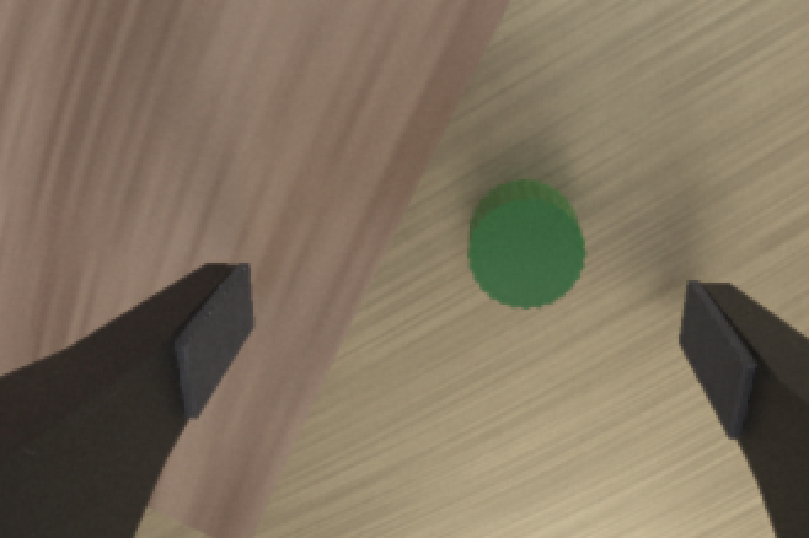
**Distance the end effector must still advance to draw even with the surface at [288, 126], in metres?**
about 0.005 m

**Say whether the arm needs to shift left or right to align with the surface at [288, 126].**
left

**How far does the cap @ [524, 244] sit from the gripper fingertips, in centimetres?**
about 1.6 cm

